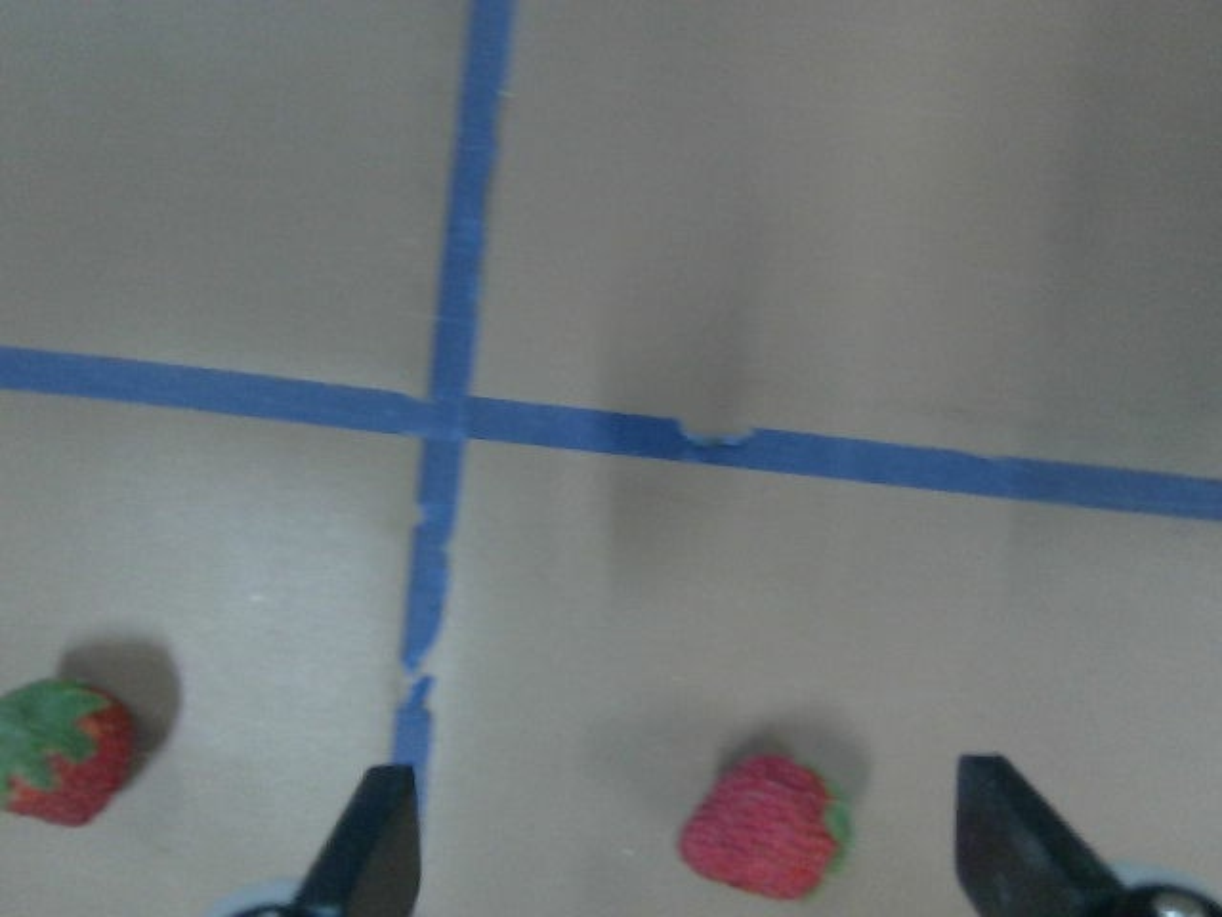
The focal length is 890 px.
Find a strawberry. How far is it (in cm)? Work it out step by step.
Pixel: (65, 730)
Edge pixels: (66, 681), (66, 824)
Apparent size = 824 − 681 = 143 px
True size ≈ 3.2 cm
Distance = focal length × true size ÷ apparent size = 890 × 3.2 ÷ 143 = 19.9 cm
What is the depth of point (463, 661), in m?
0.212
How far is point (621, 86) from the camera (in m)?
0.189
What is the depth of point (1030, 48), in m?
0.187
